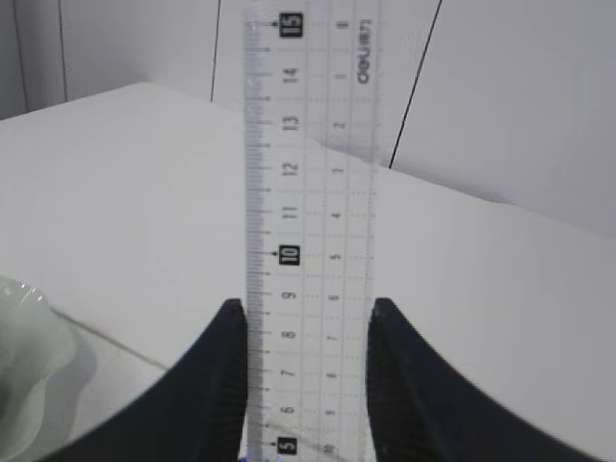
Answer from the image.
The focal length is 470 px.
z offset the surface at (436, 92) from the surface at (61, 294)	13.3 inches.
the surface at (365, 146) z-depth	4.2 inches.
estimated depth of the surface at (27, 344)	15.1 inches.
the surface at (27, 388) camera depth	14.2 inches.
the surface at (63, 22) distance from lens	42.5 inches.
the surface at (155, 444) distance from lens	2.4 inches.
Euclidean the surface at (63, 22)–the surface at (436, 92)	33.5 inches.
